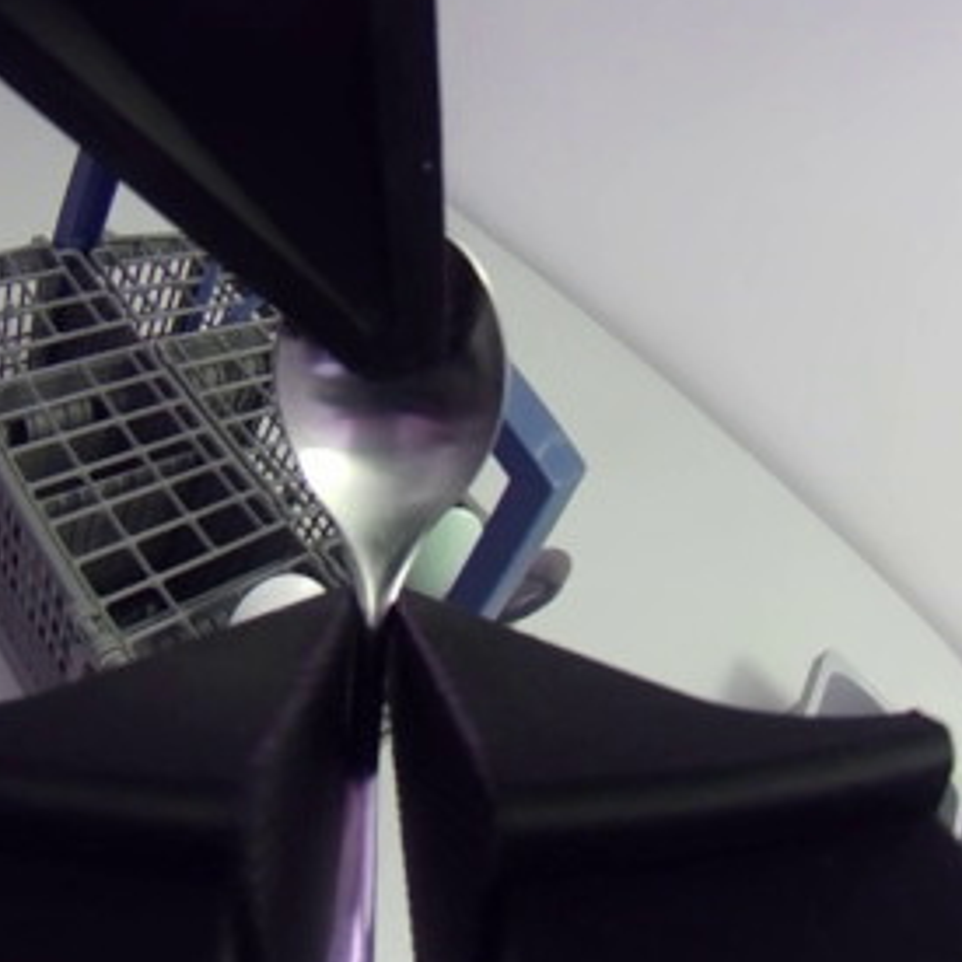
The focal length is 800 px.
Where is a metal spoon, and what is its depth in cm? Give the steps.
Pixel: (393, 435)
Edge pixels: (309, 481), (502, 398)
Span in pixels = sqrt((502 - 309)**2 + (481 - 398)**2) = 210 px
True span ~ 2.5 cm
Distance from the camera = focal length * true span / span in pixels = 800 * 2.5 / 210 = 9.5 cm
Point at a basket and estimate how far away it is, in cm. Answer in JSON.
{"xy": [120, 505], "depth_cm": 22.6}
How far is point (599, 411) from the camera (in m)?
0.620
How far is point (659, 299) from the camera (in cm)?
70.5
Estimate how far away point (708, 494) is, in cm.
59.7
